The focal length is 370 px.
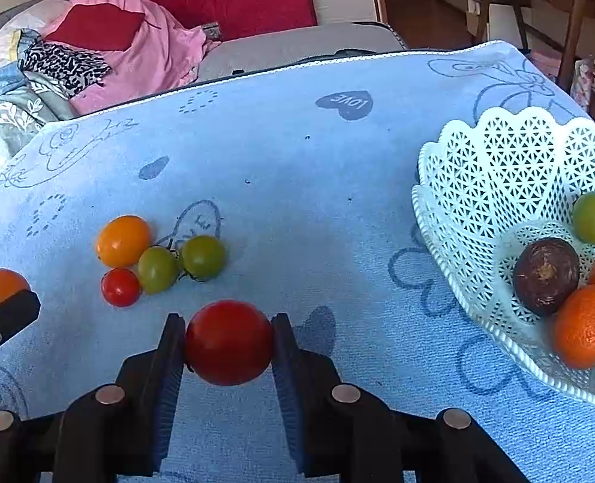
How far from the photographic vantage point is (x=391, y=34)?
1.68 meters

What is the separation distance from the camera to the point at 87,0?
59.39 inches

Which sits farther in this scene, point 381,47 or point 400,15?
point 400,15

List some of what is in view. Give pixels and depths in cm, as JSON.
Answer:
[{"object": "soft red tomato", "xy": [229, 341], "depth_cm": 10.9}, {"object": "white lattice plastic basket", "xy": [499, 177], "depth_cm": 22.8}]

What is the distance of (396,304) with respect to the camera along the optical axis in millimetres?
206

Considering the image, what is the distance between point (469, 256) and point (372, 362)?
0.271ft

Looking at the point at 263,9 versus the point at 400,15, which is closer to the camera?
the point at 263,9

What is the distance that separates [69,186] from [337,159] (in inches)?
11.59

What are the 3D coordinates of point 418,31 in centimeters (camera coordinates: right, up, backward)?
(122.6, 191.0, -292.4)

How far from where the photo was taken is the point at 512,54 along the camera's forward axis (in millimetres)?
427

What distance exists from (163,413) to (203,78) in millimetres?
1761

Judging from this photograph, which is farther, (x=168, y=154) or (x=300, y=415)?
(x=168, y=154)

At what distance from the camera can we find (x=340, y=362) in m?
0.19

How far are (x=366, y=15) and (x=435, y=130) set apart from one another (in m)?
3.22

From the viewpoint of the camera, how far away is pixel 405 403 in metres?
0.16

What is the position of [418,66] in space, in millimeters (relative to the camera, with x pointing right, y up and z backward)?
(169, 224, -429)

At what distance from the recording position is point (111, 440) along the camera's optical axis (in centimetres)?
6.2

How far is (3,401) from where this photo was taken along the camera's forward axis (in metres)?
0.18
